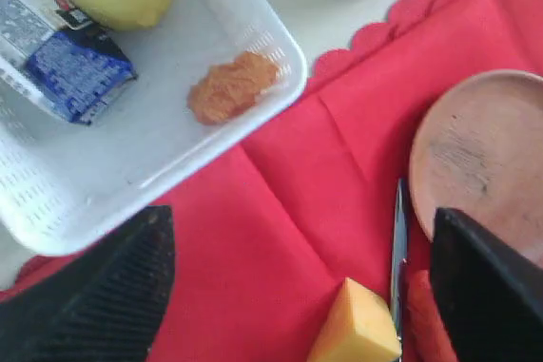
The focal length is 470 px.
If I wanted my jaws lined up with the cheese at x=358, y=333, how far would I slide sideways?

Right 1.2 in.

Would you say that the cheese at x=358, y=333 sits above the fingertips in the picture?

No.

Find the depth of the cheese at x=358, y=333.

10.7 in.

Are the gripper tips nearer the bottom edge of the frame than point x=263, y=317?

No.

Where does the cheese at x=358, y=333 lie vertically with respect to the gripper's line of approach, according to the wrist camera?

Down 5.5 in.

